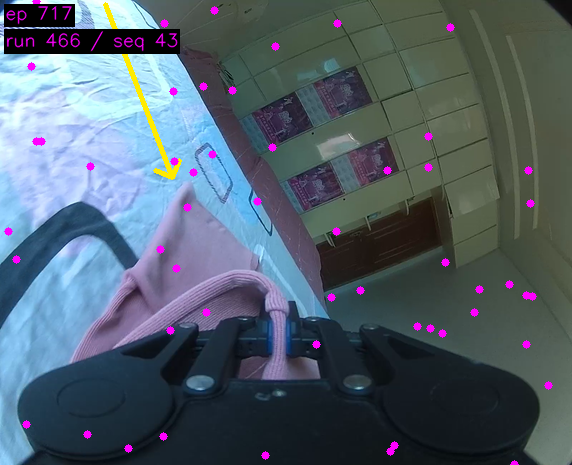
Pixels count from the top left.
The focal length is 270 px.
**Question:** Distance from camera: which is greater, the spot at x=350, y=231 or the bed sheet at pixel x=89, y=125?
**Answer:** spot at x=350, y=231

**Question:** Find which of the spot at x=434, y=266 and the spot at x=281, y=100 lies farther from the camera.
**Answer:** spot at x=434, y=266

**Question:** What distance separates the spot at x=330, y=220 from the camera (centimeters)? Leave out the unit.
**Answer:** 284

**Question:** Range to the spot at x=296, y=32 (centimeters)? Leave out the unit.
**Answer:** 182

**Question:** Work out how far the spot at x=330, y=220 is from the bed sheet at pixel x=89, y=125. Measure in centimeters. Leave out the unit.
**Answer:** 274

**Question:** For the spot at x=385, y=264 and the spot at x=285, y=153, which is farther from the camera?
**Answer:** spot at x=385, y=264

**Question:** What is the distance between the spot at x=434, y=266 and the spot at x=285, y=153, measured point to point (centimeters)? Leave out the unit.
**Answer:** 261

